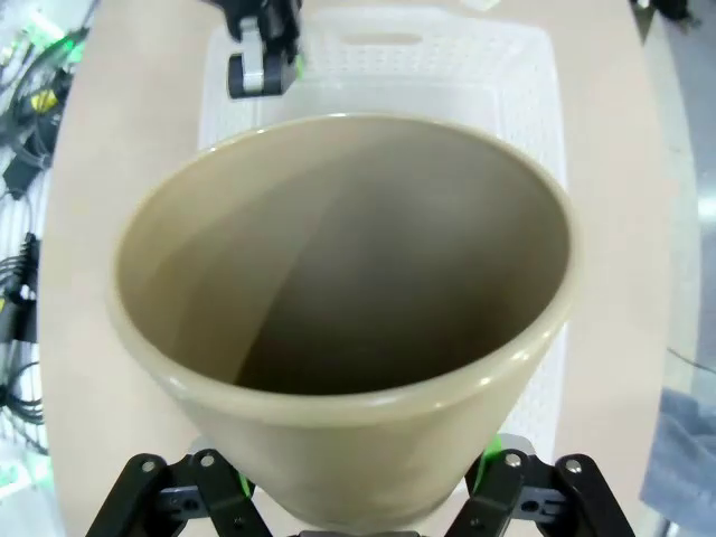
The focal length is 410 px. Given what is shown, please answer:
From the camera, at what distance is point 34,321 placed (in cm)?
42.5

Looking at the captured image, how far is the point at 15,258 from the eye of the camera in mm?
416

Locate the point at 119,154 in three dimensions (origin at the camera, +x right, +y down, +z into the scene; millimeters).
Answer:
(-209, -112, 298)

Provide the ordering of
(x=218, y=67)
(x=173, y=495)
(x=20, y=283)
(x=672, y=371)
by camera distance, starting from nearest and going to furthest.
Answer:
(x=173, y=495), (x=218, y=67), (x=20, y=283), (x=672, y=371)

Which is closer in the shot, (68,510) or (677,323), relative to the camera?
(68,510)

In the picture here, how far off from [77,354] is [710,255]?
6.134ft

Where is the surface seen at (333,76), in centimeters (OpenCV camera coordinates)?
(-2.1, -16.2, 28.9)

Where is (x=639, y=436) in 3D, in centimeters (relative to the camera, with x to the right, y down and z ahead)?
(26.3, 14.4, 30.1)

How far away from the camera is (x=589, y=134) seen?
0.304 meters

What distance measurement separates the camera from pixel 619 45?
30.6 centimetres

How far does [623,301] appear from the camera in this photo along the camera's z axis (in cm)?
30.3

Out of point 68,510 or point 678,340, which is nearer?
point 68,510

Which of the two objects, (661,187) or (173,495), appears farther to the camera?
(661,187)

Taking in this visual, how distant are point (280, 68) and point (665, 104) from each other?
1.727 m

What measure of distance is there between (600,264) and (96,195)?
436 mm

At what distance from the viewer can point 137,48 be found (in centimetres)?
29.9

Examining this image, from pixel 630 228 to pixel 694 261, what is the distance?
4.444 feet

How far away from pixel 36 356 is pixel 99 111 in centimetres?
36.1

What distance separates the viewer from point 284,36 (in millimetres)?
174

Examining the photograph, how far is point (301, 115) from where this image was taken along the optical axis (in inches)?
11.86

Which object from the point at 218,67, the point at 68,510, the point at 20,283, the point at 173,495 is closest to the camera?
the point at 173,495

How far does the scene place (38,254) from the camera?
1.374 ft

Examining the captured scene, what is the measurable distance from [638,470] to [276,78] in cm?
43.5
